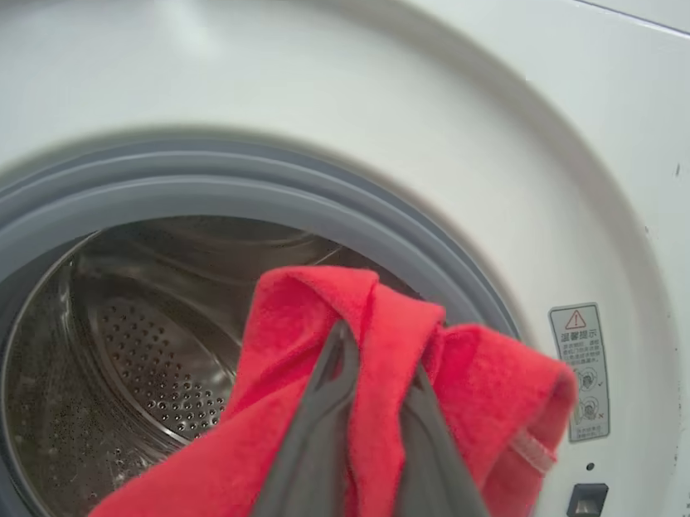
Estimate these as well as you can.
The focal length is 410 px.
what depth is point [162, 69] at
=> About 14.8 centimeters from the camera.
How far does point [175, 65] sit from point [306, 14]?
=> I get 5.1 centimeters.
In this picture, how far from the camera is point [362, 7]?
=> 14.6 centimeters, roughly.
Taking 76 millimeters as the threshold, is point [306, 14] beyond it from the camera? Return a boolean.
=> true
